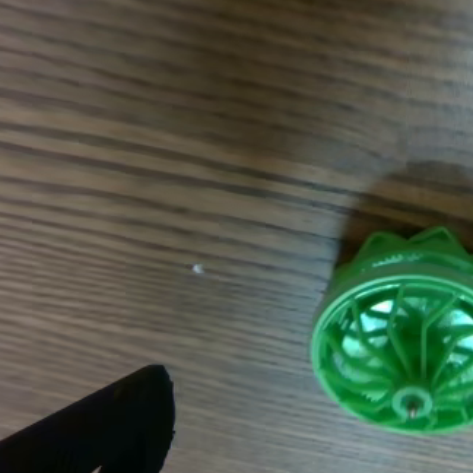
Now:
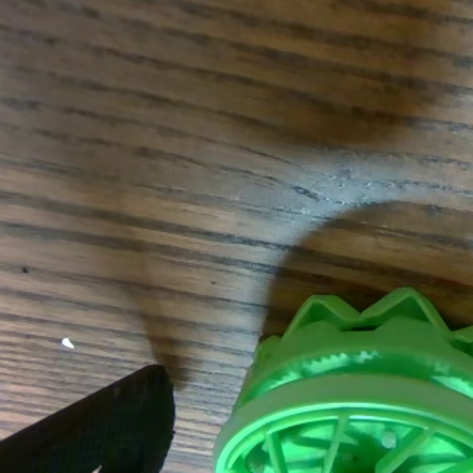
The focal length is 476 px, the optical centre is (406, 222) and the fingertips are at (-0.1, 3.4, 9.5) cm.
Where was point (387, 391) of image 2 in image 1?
[429, 270]
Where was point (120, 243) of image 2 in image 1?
[250, 191]
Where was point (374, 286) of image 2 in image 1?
[417, 224]
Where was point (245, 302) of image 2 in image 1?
[327, 237]
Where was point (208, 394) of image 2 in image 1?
[290, 315]
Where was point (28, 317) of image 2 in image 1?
[175, 248]
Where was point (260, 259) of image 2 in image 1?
[341, 203]
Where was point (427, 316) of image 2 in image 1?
[453, 243]
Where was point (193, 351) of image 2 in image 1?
[285, 276]
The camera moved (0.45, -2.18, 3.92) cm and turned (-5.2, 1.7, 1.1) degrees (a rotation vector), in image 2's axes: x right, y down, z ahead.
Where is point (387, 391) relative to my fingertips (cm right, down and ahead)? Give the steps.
Match in image 1: (429, 270)
Lens distortion: small
Corrected for the turn = (429, 270) rotated by (5.2, -1.7, -1.1) degrees = (415, 226)
Disparity in y = 226 - 391 = -165 px
Pixels from centre = 226 - 222 = 4 px
Depth = (focal length × move down - pixels from centre × move ahead) / disparity = (476 × (-2.18) - 4 × 3.92) / (-165) = (-1037.68 - 15.68) / (-165) = -1053.36 / (-165) = 6.4 cm
Right of the camera = (x - centre x) × depth / focal length = (387 - 406) × 6.4 / 476 = -0.3 cm
Down from the camera = (y - centre y) × depth / focal length = (391 - 222) × 6.4 / 476 = 2.3 cm
Offset = (right, down, depth) - fingertips = (-0.3, 2.3, 6.4) - (-0.1, 3.4, 9.5) = (-0.2, -1.1, -3.1) cm
Would closing now pinch that exact spot? no
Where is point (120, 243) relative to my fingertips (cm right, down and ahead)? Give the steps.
Match in image 1: (250, 191)
Lens distortion: small
Corrected for the turn = (250, 191) rotated by (5.2, -1.7, -1.1) degrees = (232, 150)
Disparity in x = 232 - 120 = 112 px
Pixels from centre = 232 - 406 = -174 px
Depth = (focal length × move right - pixels from centre × move ahead) / disparity = (476 × 0.45 - (-174) × 3.92) / 112 = (214.2 - (-682.08)) / 112 = 896.28 / 112 = 8.0 cm
Right of the camera = (x - centre x) × depth / focal length = (120 - 406) × 8.0 / 476 = -4.8 cm
Down from the camera = (y - centre y) × depth / focal length = (243 - 222) × 8.0 / 476 = 0.4 cm
Offset = (right, down, depth) - fingertips = (-4.8, 0.4, 8.0) - (-0.1, 3.4, 9.5) = (-4.7, -3.0, -1.5) cm
Would closing now pinch that exact spot? no
